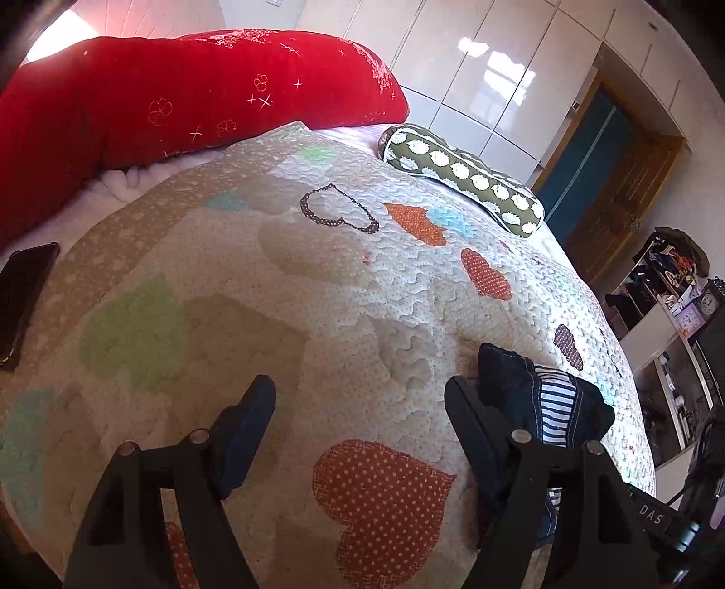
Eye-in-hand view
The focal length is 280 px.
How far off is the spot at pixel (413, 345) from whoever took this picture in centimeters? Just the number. 22.0
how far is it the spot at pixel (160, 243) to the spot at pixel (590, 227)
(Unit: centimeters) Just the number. 328.3
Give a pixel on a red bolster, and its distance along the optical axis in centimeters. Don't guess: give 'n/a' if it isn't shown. (181, 100), 22.6 cm
